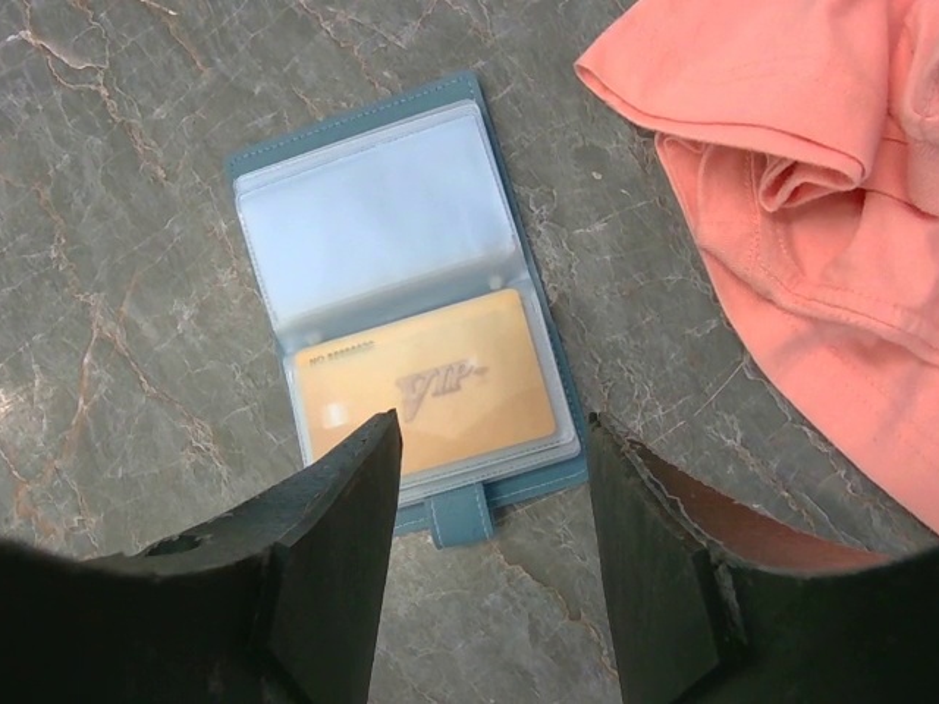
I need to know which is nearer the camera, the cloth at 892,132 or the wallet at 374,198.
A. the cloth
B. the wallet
A
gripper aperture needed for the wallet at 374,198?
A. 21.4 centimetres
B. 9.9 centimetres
B
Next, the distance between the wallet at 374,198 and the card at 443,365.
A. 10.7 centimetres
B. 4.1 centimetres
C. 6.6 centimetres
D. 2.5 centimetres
C
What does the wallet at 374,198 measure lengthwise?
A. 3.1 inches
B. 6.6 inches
B
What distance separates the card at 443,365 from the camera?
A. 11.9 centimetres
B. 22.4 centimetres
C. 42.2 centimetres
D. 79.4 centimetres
B
